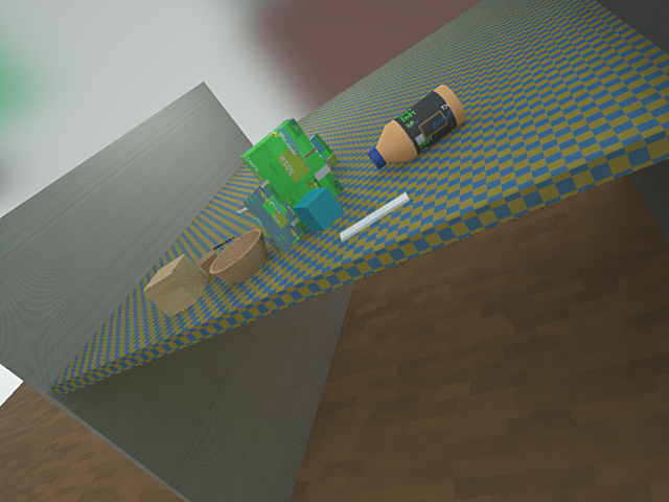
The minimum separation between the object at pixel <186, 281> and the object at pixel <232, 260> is 6.1 cm.
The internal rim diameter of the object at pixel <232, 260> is 8.9 cm.
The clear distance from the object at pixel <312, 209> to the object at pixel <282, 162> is 3.3 cm.
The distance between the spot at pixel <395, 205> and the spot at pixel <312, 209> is 12.8 cm.
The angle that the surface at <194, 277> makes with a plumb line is 0 degrees.
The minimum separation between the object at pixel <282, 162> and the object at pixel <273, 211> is 1.2 cm.
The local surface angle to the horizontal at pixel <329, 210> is 90 degrees.
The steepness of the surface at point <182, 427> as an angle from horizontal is 90 degrees.
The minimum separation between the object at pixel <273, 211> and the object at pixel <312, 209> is 1.0 cm.
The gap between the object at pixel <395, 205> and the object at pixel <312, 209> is 5.4 cm.
